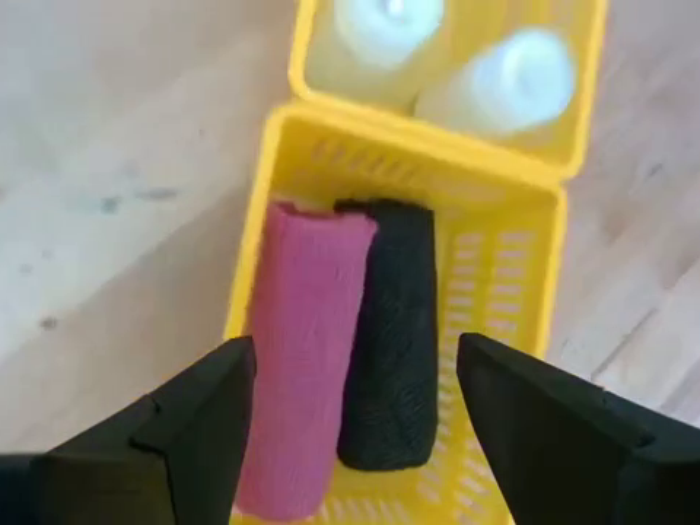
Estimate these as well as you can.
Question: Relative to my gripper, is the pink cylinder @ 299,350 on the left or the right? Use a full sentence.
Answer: The lateral correction needed for the pink cylinder @ 299,350 is to the left.

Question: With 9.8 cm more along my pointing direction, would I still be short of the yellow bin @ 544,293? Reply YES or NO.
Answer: NO

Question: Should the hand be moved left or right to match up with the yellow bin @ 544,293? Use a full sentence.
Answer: Relative to the end effector, the yellow bin @ 544,293 falls on the right.

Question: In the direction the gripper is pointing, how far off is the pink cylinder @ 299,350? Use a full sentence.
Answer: The axial distance from the jaws to the pink cylinder @ 299,350 is 2.5 cm.

